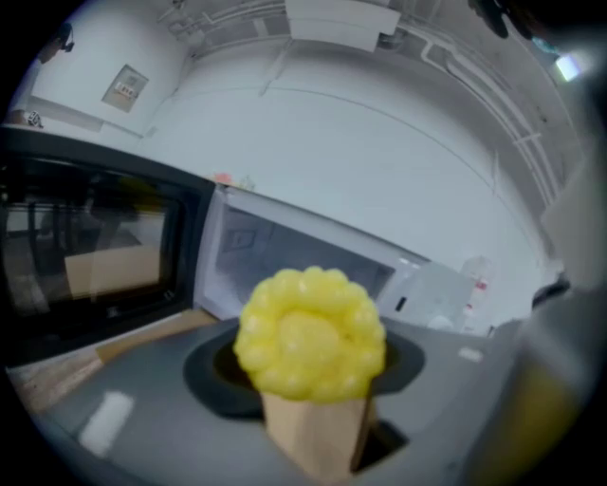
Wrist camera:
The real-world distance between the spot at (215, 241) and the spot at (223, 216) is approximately 45 mm.
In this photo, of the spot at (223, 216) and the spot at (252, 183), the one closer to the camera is the spot at (223, 216).
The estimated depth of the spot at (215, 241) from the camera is 221 mm.
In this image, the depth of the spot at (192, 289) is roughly 210 mm.
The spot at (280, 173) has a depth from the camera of 427 mm.
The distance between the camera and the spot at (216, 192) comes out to 197 mm.
